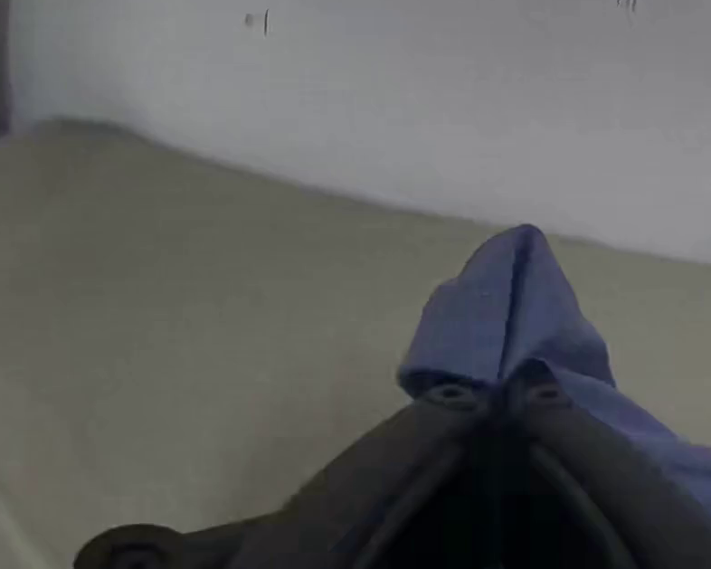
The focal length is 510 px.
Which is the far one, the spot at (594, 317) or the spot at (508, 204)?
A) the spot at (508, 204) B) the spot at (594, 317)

A

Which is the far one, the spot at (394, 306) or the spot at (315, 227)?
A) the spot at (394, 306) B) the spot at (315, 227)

B

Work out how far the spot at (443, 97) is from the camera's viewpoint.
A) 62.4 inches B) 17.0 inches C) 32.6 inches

C

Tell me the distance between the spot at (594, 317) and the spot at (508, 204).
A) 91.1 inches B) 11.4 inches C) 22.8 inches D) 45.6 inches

B

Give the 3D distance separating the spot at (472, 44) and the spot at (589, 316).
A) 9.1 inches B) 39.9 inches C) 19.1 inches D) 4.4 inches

C

